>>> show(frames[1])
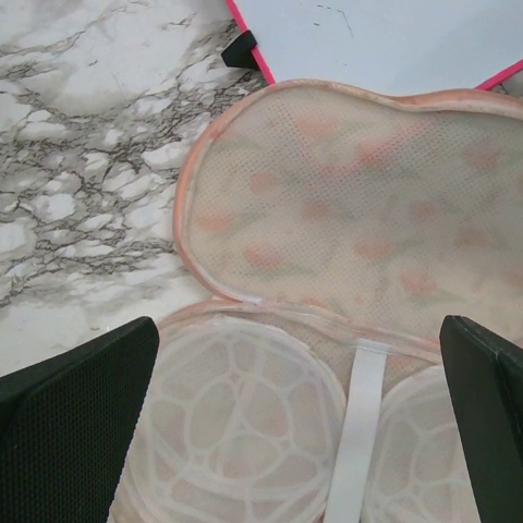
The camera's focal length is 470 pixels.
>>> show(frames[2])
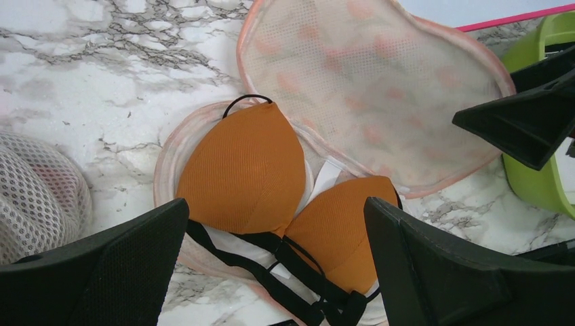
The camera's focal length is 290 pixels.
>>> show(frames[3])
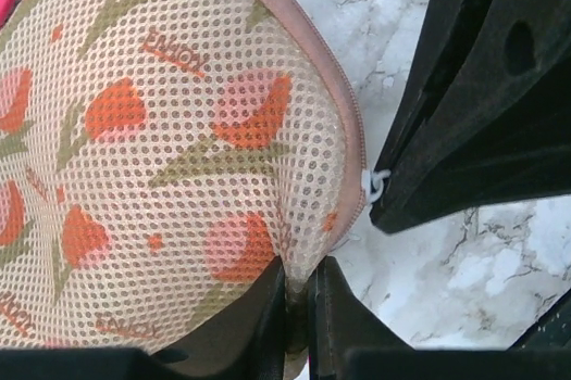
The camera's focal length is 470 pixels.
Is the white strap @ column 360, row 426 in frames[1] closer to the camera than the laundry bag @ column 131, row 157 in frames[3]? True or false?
false
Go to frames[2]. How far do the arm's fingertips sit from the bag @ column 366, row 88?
roughly 23.7 centimetres
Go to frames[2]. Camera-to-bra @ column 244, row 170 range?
roughly 26.3 centimetres
